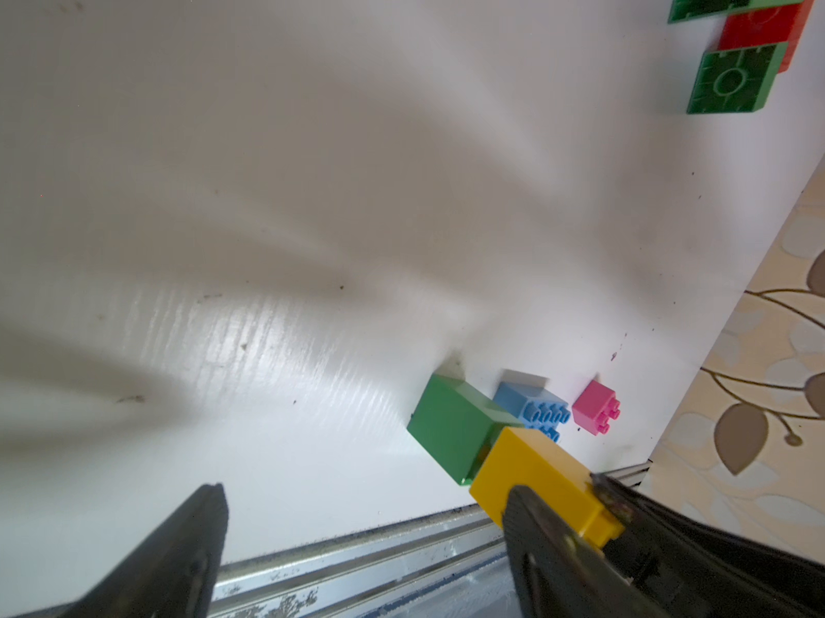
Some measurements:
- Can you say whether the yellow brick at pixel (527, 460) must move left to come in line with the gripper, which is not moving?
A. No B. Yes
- B
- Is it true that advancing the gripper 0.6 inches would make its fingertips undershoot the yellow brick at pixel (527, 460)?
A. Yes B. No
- A
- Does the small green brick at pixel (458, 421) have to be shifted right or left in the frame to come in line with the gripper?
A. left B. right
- A
